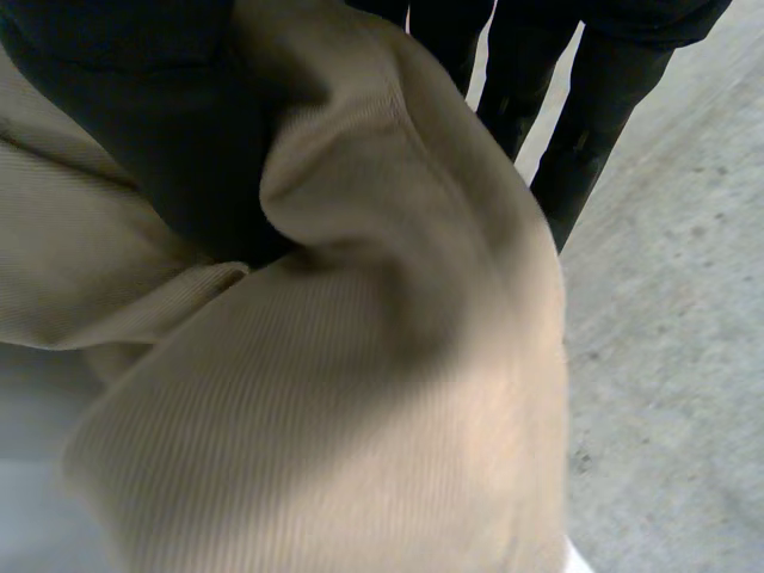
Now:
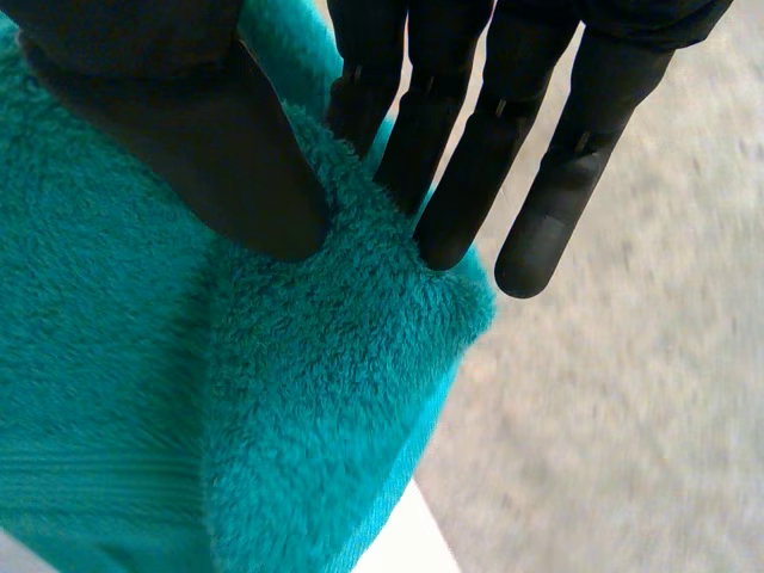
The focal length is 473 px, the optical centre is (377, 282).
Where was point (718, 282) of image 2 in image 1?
out of view
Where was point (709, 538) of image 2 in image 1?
out of view
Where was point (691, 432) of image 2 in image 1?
out of view
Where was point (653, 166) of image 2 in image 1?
out of view
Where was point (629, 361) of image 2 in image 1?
out of view
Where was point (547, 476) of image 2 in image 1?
out of view
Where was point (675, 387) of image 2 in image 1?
out of view
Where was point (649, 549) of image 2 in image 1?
out of view
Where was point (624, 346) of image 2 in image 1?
out of view
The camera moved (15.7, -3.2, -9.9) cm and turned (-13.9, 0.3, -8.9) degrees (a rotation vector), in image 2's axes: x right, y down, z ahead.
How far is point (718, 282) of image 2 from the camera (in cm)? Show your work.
Same point in image 1: out of view, so can't triangulate
Estimated depth ≈ 54.1 cm
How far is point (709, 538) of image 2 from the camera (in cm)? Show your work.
Same point in image 1: out of view, so can't triangulate
Estimated depth ≈ 52.4 cm
